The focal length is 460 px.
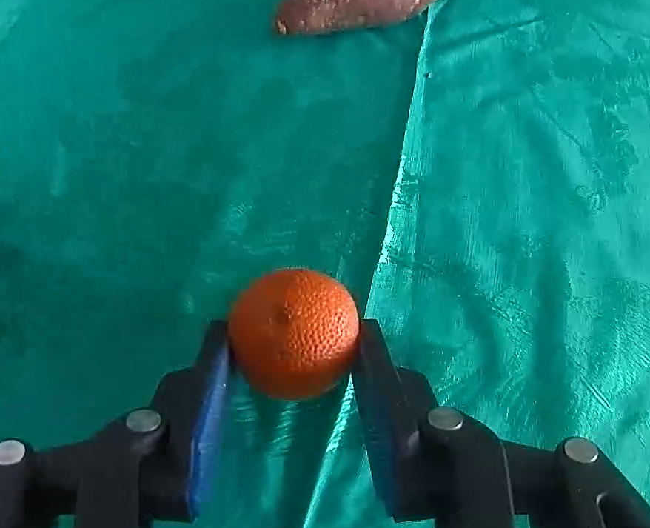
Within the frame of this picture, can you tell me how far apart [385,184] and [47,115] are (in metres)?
0.16

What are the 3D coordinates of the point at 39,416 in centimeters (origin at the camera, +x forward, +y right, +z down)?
(13.4, -10.0, 5.8)

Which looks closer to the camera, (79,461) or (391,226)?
(79,461)

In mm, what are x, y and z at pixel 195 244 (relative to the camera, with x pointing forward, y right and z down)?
(154, -45, -6)

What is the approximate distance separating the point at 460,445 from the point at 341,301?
0.05 metres

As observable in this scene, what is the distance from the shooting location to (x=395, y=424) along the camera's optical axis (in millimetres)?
83

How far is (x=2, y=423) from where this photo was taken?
0.435 feet

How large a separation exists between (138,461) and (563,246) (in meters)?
0.15

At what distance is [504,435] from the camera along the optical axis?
0.420ft

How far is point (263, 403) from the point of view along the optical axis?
0.444 feet

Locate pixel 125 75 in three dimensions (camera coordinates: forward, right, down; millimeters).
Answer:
(184, -92, -86)

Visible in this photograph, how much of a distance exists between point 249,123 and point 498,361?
0.12 meters

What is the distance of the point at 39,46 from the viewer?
199mm

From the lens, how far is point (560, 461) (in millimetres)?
72

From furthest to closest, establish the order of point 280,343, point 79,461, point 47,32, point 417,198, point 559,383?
point 47,32 → point 417,198 → point 559,383 → point 280,343 → point 79,461

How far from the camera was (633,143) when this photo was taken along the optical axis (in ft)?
0.53

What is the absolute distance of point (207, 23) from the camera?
0.19 metres

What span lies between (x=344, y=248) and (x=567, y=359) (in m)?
0.09

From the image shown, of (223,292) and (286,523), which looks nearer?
(286,523)

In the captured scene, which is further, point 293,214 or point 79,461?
point 293,214

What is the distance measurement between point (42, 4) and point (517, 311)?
1.019ft

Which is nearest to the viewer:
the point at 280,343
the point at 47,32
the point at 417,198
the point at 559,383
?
the point at 280,343

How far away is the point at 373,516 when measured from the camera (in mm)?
122
